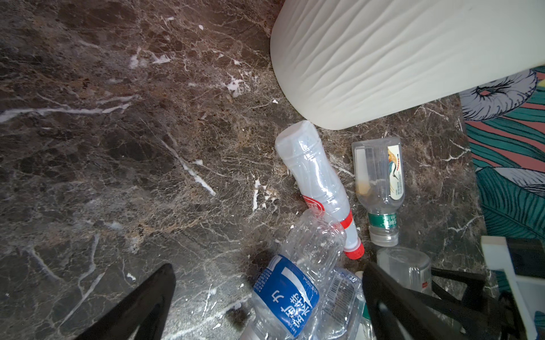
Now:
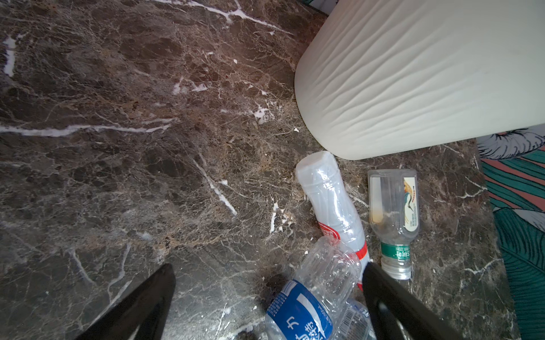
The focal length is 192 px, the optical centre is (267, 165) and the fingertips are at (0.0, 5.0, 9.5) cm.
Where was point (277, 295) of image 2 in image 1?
[263, 271]
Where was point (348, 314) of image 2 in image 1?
[336, 282]
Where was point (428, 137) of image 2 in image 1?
[410, 96]
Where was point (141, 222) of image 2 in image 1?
[108, 211]
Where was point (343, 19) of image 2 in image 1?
out of view
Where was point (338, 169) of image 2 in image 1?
[319, 139]
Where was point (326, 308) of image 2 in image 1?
[311, 279]
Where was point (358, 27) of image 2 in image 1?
out of view
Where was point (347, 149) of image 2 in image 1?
[329, 117]
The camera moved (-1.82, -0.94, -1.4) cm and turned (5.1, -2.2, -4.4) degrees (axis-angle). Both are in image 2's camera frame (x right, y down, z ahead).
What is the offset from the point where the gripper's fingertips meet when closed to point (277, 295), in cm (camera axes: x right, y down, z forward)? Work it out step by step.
Same point in image 1: (263, 271)
Lens distortion: small
Corrected for the turn = (263, 271) rotated by (-5.1, 2.2, 4.4) degrees = (261, 294)
Disparity in x = 261 - 277 = -16 px
Pixels from centre = 261 - 267 = -6 px
Depth = (focal length * move right - pixels from centre * move ahead) / disparity = (192 * (-1.82) - (-6) * (-1.4)) / (-16) = (-349.44 - 8.4) / (-16) = -357.84 / (-16) = 22.4 cm
Right of the camera ≈ 1.2 cm
Down from the camera ≈ 14.4 cm
From the fingertips = (right, down, depth) - fingertips = (1.2, 14.4, 22.4) - (0.0, 5.0, 9.5) = (1.2, 9.4, 12.9) cm
Between the fingers? no
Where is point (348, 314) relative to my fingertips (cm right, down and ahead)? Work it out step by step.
Same point in image 1: (336, 282)
Lens distortion: small
Corrected for the turn = (336, 282) rotated by (-5.1, 2.2, 4.4) degrees = (338, 315)
Disparity in x = 338 - 348 = -10 px
Pixels from centre = 338 - 267 = 71 px
Depth = (focal length * move right - pixels from centre * move ahead) / disparity = (192 * (-1.82) - 71 * (-1.4)) / (-10) = (-349.44 - (-99.4)) / (-10) = -250.04 / (-10) = 25.0 cm
Right of the camera ≈ 10.7 cm
Down from the camera ≈ 18.4 cm
From the fingertips = (right, down, depth) - fingertips = (10.7, 18.4, 25.0) - (0.0, 5.0, 9.5) = (10.7, 13.4, 15.5) cm
Between the fingers? no
